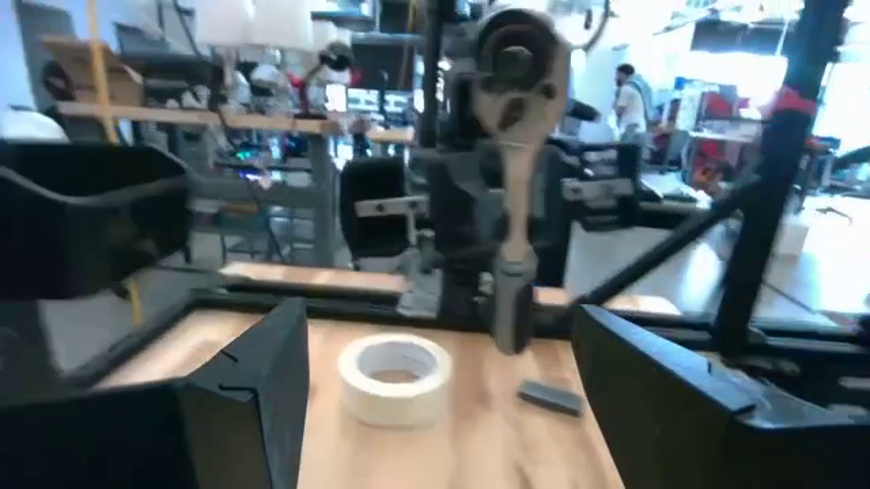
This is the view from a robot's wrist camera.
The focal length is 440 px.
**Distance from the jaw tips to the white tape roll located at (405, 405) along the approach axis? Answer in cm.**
about 23.6 cm

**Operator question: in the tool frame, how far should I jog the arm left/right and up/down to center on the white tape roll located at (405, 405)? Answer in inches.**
1.6 in left; 8.6 in down

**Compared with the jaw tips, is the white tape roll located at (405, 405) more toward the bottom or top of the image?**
bottom

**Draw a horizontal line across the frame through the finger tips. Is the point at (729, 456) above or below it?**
below

